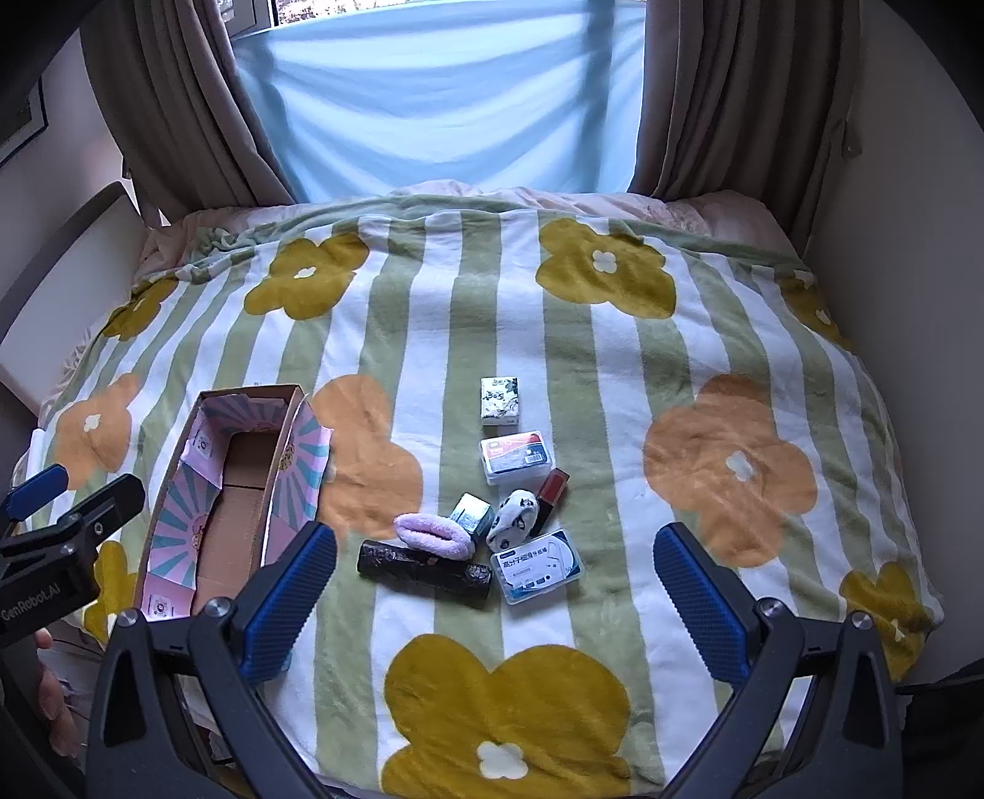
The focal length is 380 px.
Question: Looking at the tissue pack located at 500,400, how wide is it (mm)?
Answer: 49

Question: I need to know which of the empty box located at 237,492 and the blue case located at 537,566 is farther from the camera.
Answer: empty box

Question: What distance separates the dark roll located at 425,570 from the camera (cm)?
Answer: 37.1

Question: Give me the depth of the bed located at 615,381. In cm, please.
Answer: 50.3

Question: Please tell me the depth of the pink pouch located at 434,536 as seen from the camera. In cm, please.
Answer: 37.3

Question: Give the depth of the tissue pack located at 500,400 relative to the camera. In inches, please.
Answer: 18.9

